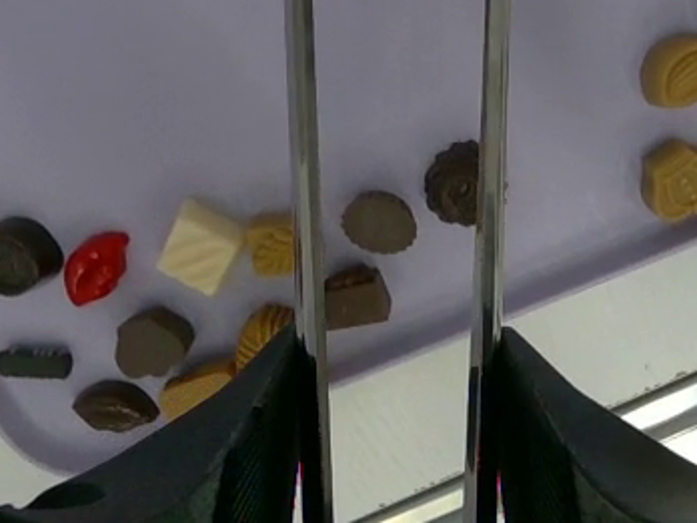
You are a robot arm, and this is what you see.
Consider the cream square @ 201,245. Is the tray @ 73,15 to its right or its left in the image? Return JSON.
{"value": "left"}

If someone slid the tray @ 73,15 over to the cream square @ 201,245, would it travel up or down in the frame? Return JSON.
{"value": "down"}

If the gripper moves 200 mm forward, will its fingertips undershoot the cream square @ 201,245? Return JSON.
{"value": false}

